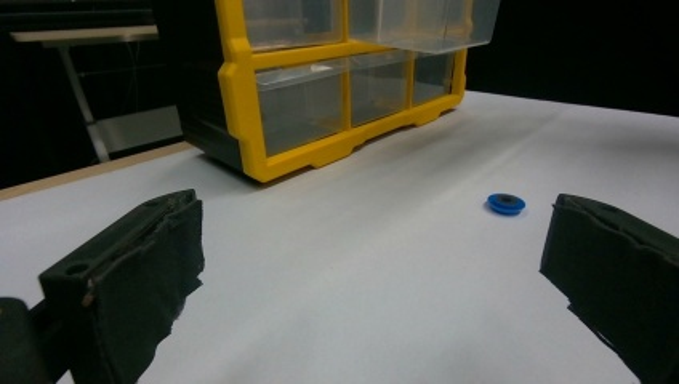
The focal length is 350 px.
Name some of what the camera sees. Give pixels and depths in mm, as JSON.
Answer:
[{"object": "washer", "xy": [506, 202], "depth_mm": 286}]

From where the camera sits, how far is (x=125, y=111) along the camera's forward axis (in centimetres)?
169.1

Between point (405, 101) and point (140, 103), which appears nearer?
point (405, 101)

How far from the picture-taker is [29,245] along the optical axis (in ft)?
0.865

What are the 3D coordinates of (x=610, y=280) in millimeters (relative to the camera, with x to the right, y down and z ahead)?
(58, 19, 74)

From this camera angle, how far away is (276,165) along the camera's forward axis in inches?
13.11

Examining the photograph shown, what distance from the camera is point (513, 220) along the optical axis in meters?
0.275

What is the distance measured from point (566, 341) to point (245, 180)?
29.2 cm

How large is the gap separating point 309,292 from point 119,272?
159mm

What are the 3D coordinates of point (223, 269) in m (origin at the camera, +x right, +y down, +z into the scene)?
(-0.078, 0.052, 0.233)

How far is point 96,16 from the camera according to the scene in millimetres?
1299

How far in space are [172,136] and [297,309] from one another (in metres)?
1.876

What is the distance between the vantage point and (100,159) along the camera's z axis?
1.585m

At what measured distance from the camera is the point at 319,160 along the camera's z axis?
14.64 inches

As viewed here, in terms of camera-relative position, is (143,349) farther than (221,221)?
No

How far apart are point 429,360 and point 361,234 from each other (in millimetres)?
112

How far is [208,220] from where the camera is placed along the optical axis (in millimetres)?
290

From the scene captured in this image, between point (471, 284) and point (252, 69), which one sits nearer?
point (471, 284)
